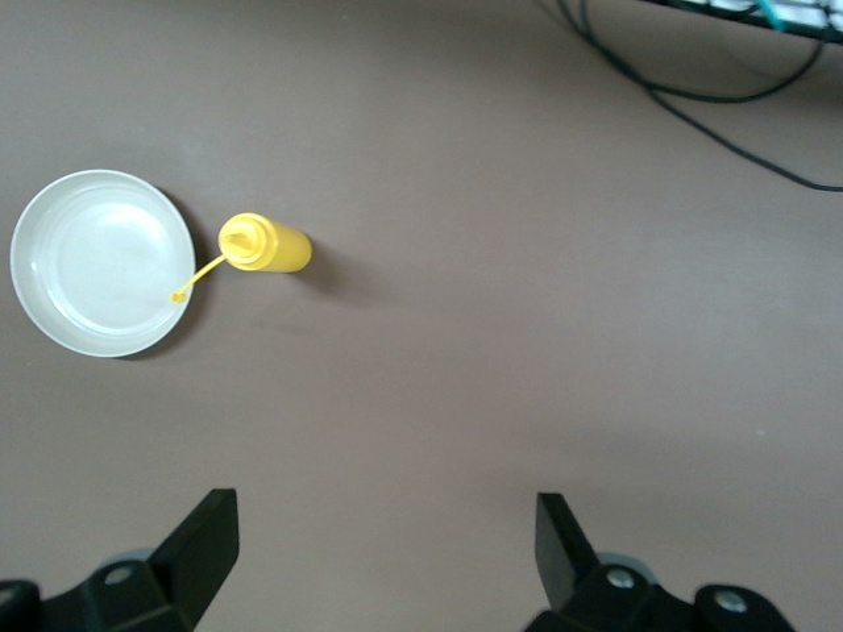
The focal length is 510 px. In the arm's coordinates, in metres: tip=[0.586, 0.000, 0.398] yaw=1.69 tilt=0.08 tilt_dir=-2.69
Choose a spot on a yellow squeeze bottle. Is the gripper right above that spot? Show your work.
Yellow squeeze bottle: pixel (269, 246)
Going straight down, the gripper lands at: (421, 357)
Gap right in the picture ~ -0.123 m
Gap up in the picture ~ 0.110 m
Picture right, in the arm's axes = (cos(yaw), sin(yaw)) = (cos(1.69), sin(1.69)) = (-0.119, 0.993)
Picture up, in the arm's axes = (-sin(yaw), cos(yaw)) = (-0.993, -0.119)
Move = gap right * picture right + gap up * picture up = -0.123 * (-0.119, 0.993) + 0.110 * (-0.993, -0.119) = (-0.095, -0.135) m
Goal = tip + move = (0.586, 0.000) + (-0.095, -0.135) = (0.491, -0.135) m
Distance to move = sqrt((-0.095)**2 + (-0.135)**2) = 0.165 m
Lined up (within 0.02 m)? 0.165 >= 0.02, so no
